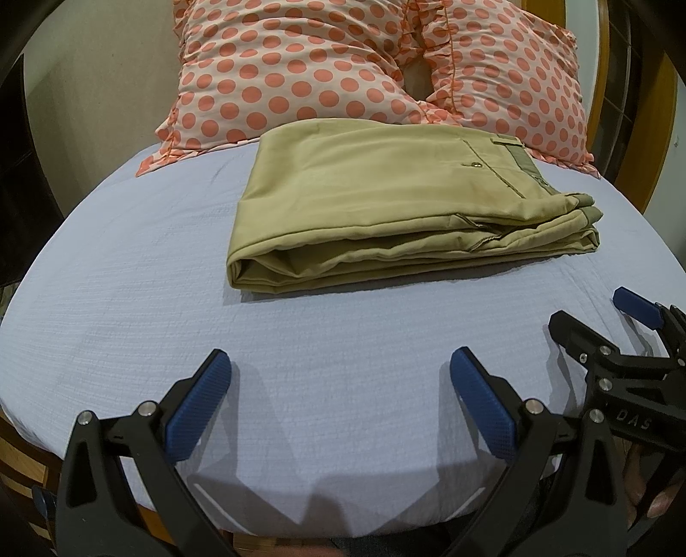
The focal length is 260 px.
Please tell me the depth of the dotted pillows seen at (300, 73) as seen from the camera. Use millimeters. 291 mm
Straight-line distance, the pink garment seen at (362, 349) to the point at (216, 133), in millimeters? I don't see a pink garment.
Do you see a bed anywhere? Yes
